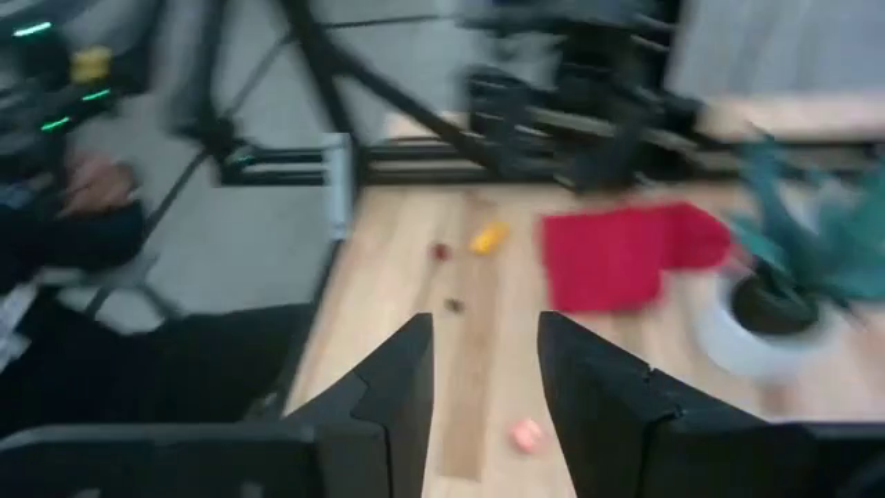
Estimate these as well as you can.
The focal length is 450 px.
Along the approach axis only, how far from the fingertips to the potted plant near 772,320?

27.2 centimeters

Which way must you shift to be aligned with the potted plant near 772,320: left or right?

right

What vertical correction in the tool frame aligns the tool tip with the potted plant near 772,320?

15.1 centimeters down

